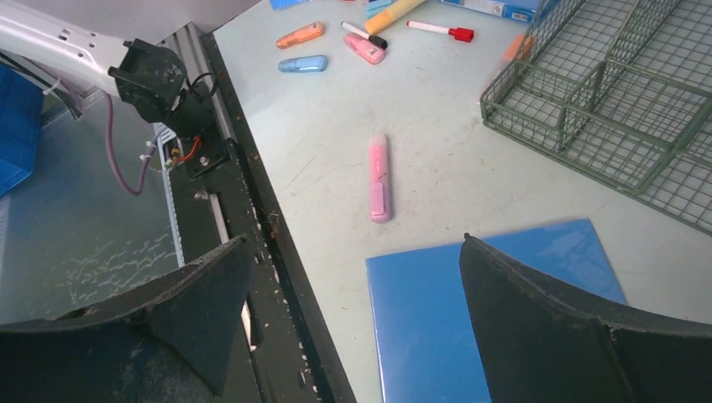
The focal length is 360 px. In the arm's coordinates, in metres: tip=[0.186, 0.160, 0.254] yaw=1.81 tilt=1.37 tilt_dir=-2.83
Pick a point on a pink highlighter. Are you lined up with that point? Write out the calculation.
Pink highlighter: at (379, 192)
Going straight down, the gripper lands at: (432, 324)
Error right in the picture ≈ -0.048 m
Error up in the picture ≈ 0.148 m
Picture right, in the arm's axes = (cos(yaw), sin(yaw)) = (cos(1.81), sin(1.81)) = (-0.237, 0.972)
Picture up, in the arm's axes = (-sin(yaw), cos(yaw)) = (-0.972, -0.237)
Move = error right × picture right + error up × picture up = -0.048 × (-0.237, 0.972) + 0.148 × (-0.972, -0.237) = (-0.132, -0.082) m
Target = tip + move = (0.186, 0.160) + (-0.132, -0.082) = (0.054, 0.078) m
Length of the move = √((-0.132)² + (-0.082)²) = 0.155 m
Lined up (within 0.02 m)? 0.155 ≥ 0.02, so no
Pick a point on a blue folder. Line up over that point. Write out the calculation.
Blue folder: at (428, 354)
Going straight down, the gripper lands at: (432, 324)
Error right in the picture ≈ -0.006 m
Error up in the picture ≈ -0.027 m
Picture right, in the arm's axes = (cos(yaw), sin(yaw)) = (cos(1.81), sin(1.81)) = (-0.237, 0.972)
Picture up, in the arm's axes = (-sin(yaw), cos(yaw)) = (-0.972, -0.237)
Move = error right × picture right + error up × picture up = -0.006 × (-0.237, 0.972) + (-0.027) × (-0.972, -0.237) = (0.028, 0.001) m
Target = tip + move = (0.186, 0.160) + (0.028, 0.001) = (0.214, 0.161) m
Length of the move = √(0.028² + 0.001²) = 0.028 m
Lined up before moving (within 0.02 m)? 0.028 ≥ 0.02, so no
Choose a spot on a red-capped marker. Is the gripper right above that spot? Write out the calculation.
Red-capped marker: at (463, 34)
Going straight down, the gripper lands at: (432, 324)
Error right in the picture ≈ 0.077 m
Error up in the picture ≈ 0.374 m
Picture right, in the arm's axes = (cos(yaw), sin(yaw)) = (cos(1.81), sin(1.81)) = (-0.237, 0.972)
Picture up, in the arm's axes = (-sin(yaw), cos(yaw)) = (-0.972, -0.237)
Move = error right × picture right + error up × picture up = 0.077 × (-0.237, 0.972) + 0.374 × (-0.972, -0.237) = (-0.382, -0.014) m
Target = tip + move = (0.186, 0.160) + (-0.382, -0.014) = (-0.196, 0.146) m
Length of the move = √((-0.382)² + (-0.014)²) = 0.382 m
Lined up (within 0.02 m)? 0.382 ≥ 0.02, so no
